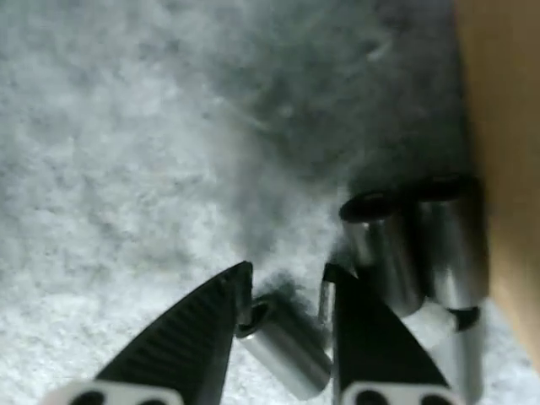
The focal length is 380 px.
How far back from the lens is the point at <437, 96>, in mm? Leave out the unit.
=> 102
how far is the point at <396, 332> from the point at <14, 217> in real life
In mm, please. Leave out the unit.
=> 122
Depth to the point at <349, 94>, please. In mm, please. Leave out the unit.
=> 102
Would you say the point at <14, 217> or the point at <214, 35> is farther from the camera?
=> point at <14, 217>
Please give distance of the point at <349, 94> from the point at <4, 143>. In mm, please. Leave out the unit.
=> 102
